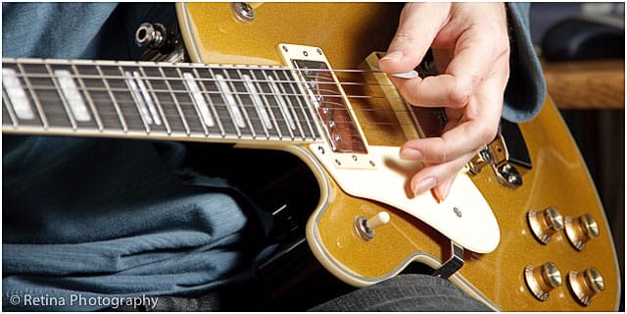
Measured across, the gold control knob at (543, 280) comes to 24 millimeters.
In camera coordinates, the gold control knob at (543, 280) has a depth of 856 millimeters.
